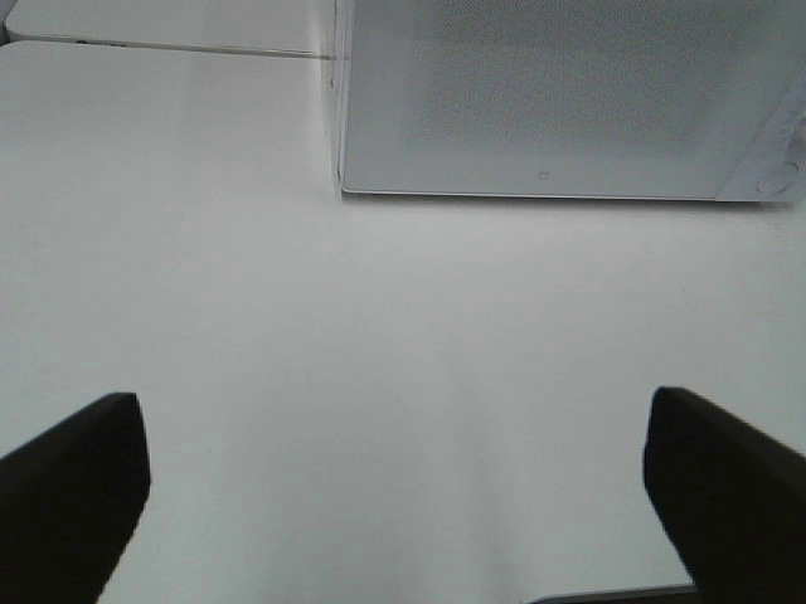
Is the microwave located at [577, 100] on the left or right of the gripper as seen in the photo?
Right
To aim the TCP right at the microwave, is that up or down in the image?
Up
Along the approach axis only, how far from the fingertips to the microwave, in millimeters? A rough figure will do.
371 millimetres
